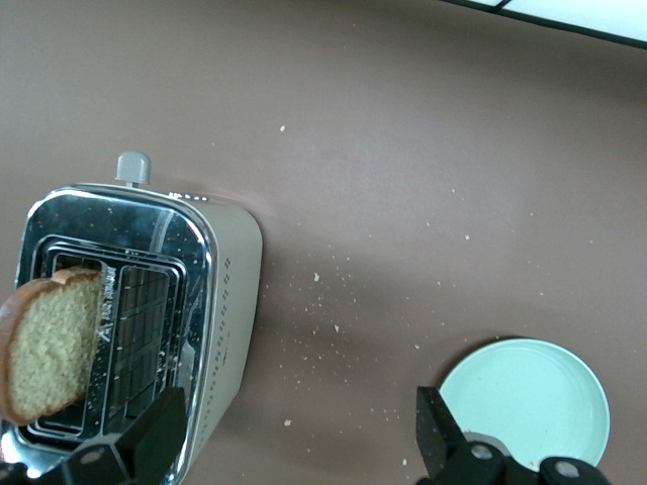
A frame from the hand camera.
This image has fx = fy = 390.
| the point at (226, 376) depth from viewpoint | 375 mm |
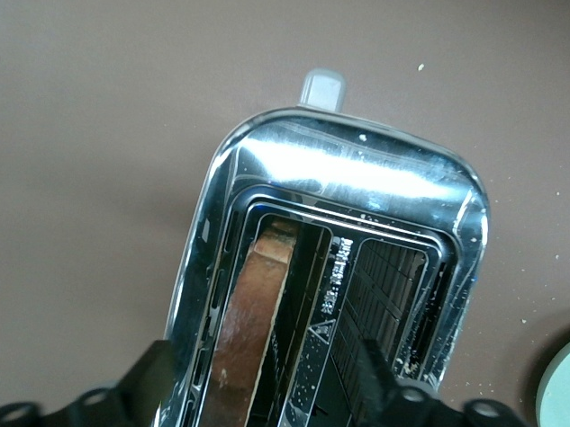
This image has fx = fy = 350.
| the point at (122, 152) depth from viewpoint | 337 mm |
